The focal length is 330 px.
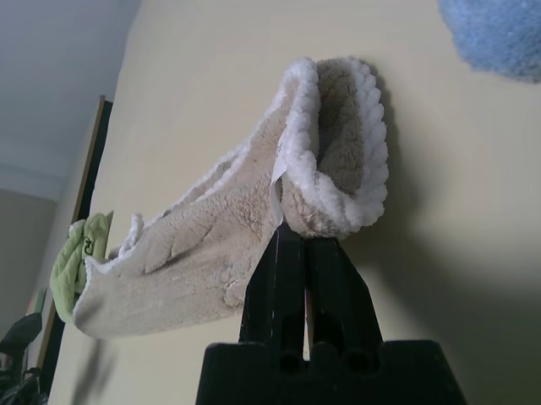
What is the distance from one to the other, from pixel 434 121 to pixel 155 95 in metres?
0.52

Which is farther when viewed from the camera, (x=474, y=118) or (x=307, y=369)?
(x=474, y=118)

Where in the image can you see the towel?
[212,245]

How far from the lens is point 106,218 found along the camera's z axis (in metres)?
0.58

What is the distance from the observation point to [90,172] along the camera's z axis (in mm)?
1240

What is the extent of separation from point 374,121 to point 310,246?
0.199 feet

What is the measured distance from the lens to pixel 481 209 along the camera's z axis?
0.10 m

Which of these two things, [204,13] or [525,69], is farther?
[204,13]

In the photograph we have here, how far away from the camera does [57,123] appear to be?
159.8cm

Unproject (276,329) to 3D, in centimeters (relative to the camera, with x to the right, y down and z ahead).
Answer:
(0.2, 2.9, 7.5)

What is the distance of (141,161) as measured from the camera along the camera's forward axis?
1.667 feet

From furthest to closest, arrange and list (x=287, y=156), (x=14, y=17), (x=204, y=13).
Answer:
(x=14, y=17), (x=204, y=13), (x=287, y=156)

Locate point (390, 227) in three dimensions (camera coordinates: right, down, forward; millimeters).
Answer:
(46, 9, 124)

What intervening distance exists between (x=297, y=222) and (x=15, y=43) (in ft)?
5.08

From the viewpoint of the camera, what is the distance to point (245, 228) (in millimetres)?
179

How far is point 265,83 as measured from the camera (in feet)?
0.79

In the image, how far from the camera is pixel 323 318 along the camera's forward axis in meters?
0.08

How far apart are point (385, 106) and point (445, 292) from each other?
7.6 centimetres
